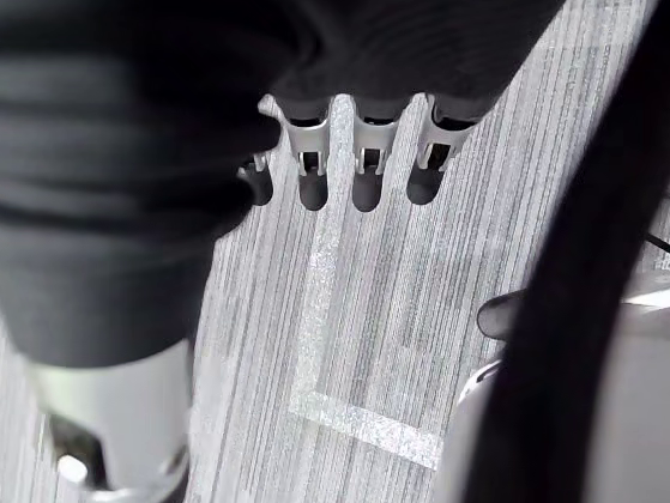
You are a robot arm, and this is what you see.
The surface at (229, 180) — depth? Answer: 5.9 cm
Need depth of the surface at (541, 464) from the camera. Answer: 12.2 cm
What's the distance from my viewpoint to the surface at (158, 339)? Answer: 6.0 cm
